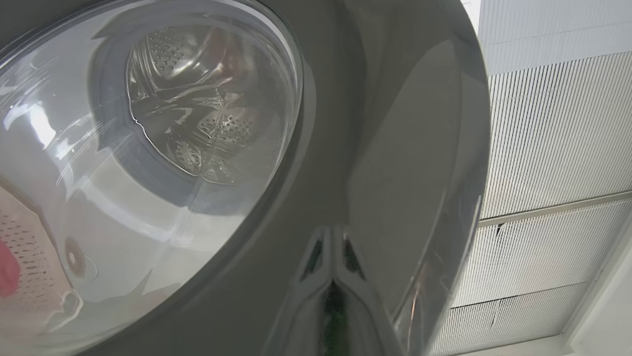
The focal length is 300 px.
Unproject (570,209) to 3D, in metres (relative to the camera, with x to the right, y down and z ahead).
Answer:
(1.707, 0.202, 1.882)

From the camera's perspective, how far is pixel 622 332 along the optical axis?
1.94 metres

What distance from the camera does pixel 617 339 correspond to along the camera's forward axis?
1.97 meters

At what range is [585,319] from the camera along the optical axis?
2.25 meters

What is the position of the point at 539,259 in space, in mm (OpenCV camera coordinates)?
(1658, 600, 2073)

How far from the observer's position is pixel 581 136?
5.463 ft

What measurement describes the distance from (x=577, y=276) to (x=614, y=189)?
783 mm

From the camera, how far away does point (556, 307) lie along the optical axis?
2317 millimetres

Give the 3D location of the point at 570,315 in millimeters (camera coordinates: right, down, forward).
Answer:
(2260, 1213, 2382)

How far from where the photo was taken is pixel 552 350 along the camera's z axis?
2355 millimetres

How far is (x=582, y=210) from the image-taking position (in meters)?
1.90

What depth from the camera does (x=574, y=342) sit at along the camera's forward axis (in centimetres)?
234.6

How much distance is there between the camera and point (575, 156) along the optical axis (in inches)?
67.75
